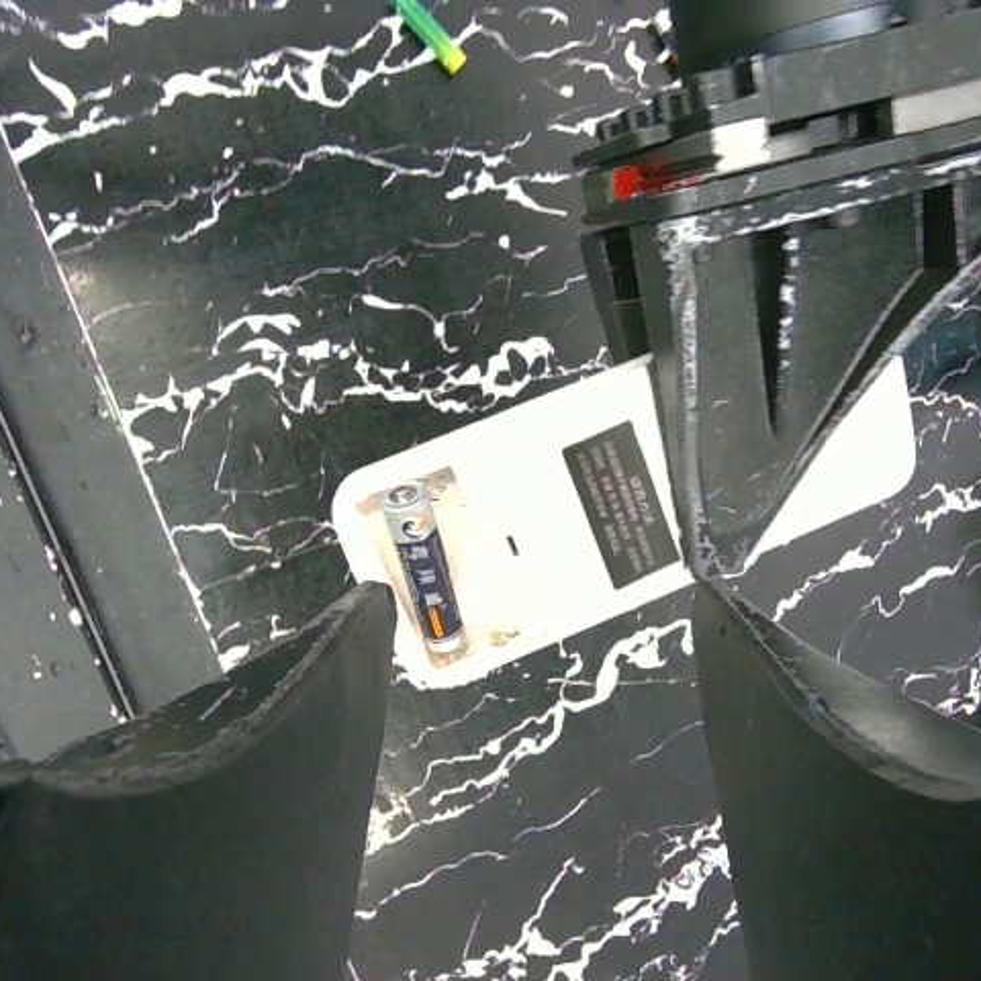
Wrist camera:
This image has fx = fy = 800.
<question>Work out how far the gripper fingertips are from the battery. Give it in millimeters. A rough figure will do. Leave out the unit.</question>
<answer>38</answer>
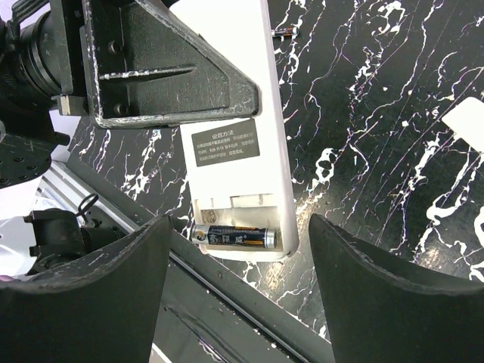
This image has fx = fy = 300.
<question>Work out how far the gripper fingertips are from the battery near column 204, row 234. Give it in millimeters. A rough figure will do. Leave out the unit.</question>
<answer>20</answer>
